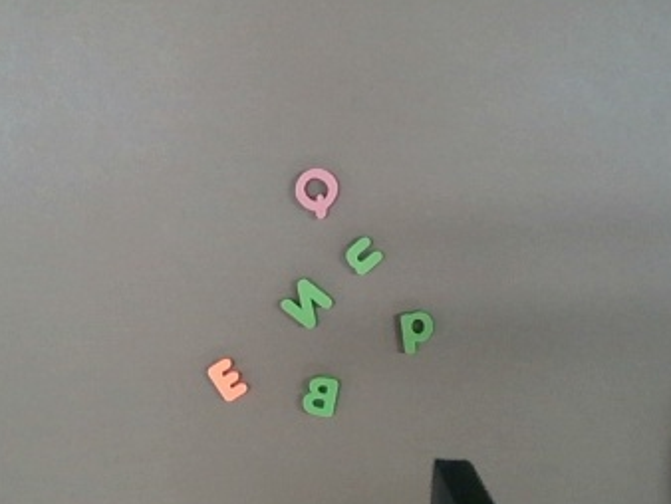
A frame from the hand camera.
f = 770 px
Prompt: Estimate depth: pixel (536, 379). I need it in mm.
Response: 647

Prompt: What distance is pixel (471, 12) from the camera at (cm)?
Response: 60.4

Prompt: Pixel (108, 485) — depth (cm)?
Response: 61.9

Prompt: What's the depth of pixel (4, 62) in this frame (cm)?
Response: 56.6

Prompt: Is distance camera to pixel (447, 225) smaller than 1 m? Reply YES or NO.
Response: YES

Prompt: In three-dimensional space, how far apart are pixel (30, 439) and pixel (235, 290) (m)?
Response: 0.206

